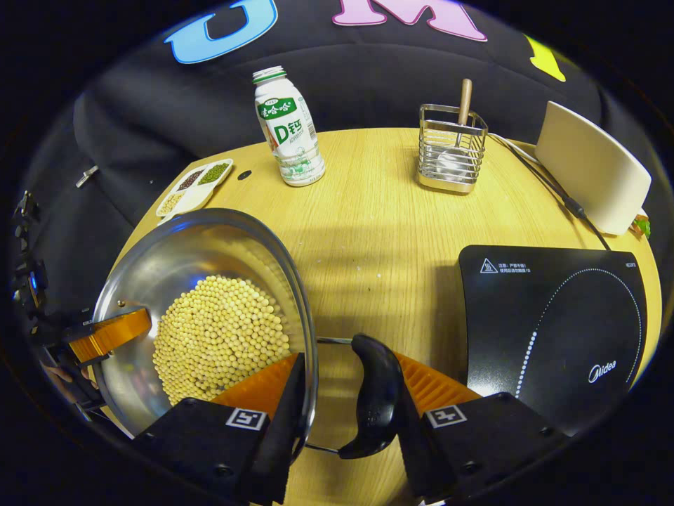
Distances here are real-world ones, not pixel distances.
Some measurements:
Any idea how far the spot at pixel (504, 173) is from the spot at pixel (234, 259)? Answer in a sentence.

As the crow flies, the spot at pixel (504, 173) to the spot at pixel (234, 259) is 390 mm.

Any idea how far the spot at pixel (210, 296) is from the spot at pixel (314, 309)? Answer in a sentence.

As the crow flies, the spot at pixel (210, 296) to the spot at pixel (314, 309) is 115 mm.

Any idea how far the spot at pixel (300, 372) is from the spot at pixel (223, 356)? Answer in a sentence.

As the crow flies, the spot at pixel (300, 372) to the spot at pixel (223, 356) is 112 mm.

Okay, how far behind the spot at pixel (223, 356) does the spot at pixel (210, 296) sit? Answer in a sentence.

The depth gap between the spot at pixel (223, 356) and the farther spot at pixel (210, 296) is 38 mm.

